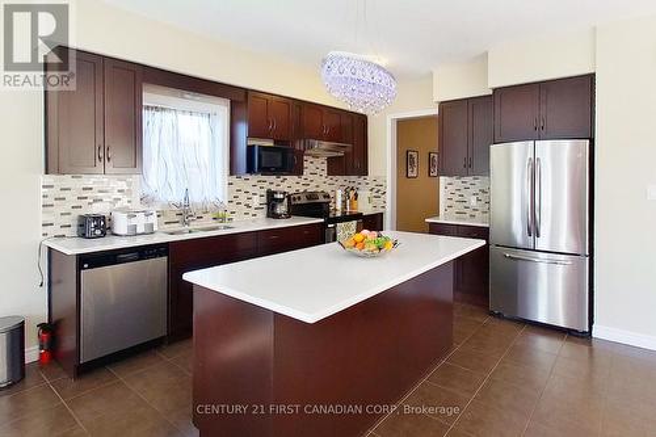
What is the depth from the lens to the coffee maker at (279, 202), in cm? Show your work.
Opposite edges: (278, 190), (278, 218)
True span across the view: about 34.3 cm
Span in the image = 218 - 190 = 28 px
Focal length: about 390 px
Distance from the camera = focal length * true span / span in the image = 390 * 34.3 / 28 = 477.7 cm
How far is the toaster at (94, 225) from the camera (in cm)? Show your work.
Opposite edges: (77, 225), (107, 225)
True span across the view: about 23.4 cm
Span in the image = 107 - 77 = 30 px
Distance from the camera = focal length * true span / span in the image = 390 * 23.4 / 30 = 304.2 cm
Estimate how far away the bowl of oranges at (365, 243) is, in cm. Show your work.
Opposite edges: (339, 241), (394, 249)
True span across the view: about 35.1 cm
Span in the image = sqrt((394 - 339)^2 + (249 - 241)^2) = 56 px
Distance from the camera = focal length * true span / span in the image = 390 * 35.1 / 56 = 244.4 cm
